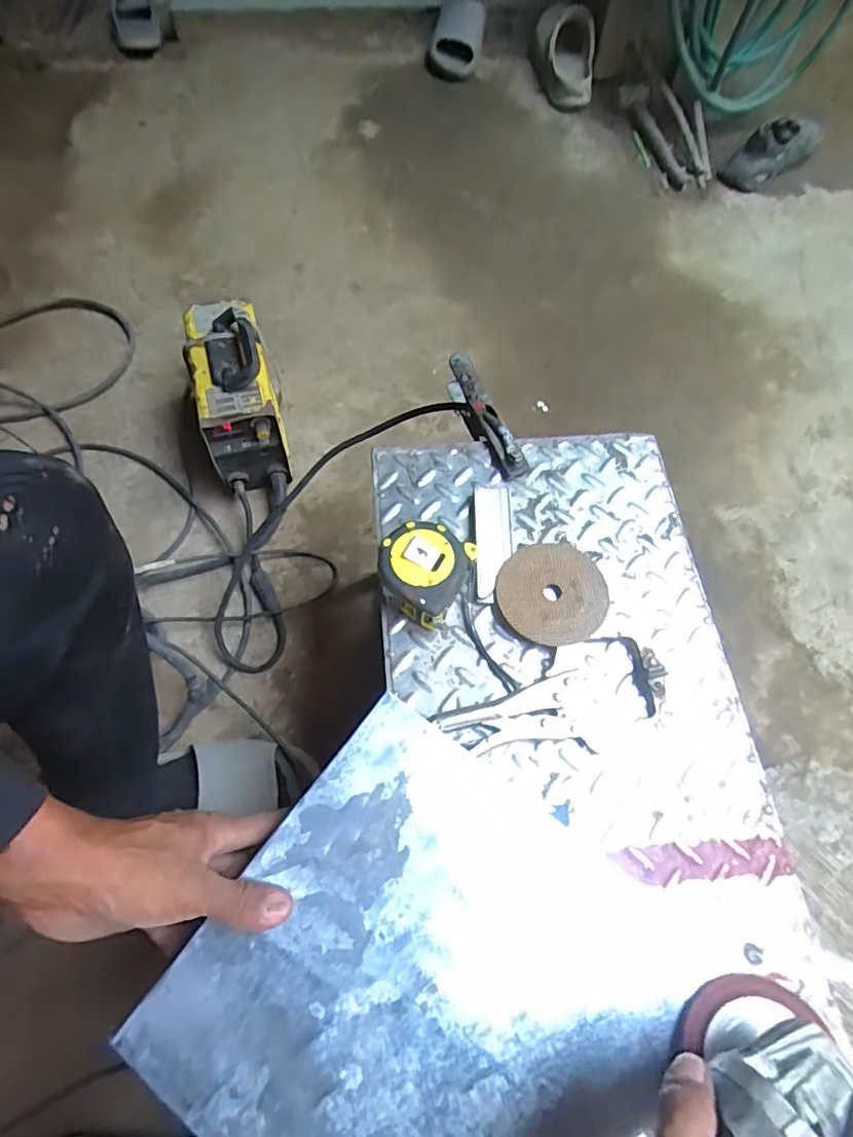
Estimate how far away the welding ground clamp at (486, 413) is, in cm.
62.5
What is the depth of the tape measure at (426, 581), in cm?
52.0
